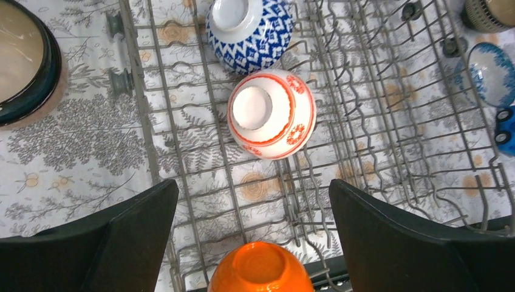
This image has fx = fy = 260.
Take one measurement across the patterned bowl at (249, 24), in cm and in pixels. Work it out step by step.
Physical size ≈ 10.2 cm
Opposite edges: (208, 37), (291, 37)
Size in pixels = 291 - 208 = 83 px
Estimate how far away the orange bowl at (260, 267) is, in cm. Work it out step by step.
Physical size ≈ 8.7 cm
Opposite edges: (218, 266), (303, 266)
Size in pixels = 303 - 218 = 85 px
Distance from the camera = focal length × physical size / size in pixels = 260 × 8.7 / 85 = 26.6 cm
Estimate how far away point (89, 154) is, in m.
0.30
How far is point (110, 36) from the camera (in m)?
0.33
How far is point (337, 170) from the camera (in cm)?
39.5
